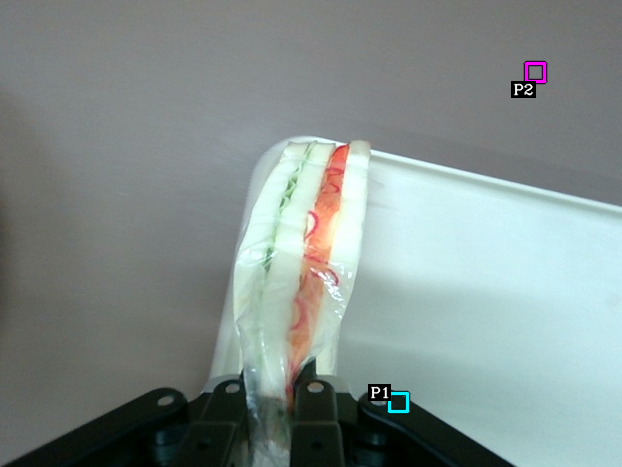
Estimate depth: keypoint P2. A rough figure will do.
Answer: About 23 centimetres.
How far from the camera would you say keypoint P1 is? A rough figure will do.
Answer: About 11 centimetres.
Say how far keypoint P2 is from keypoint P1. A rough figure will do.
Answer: About 23 centimetres.
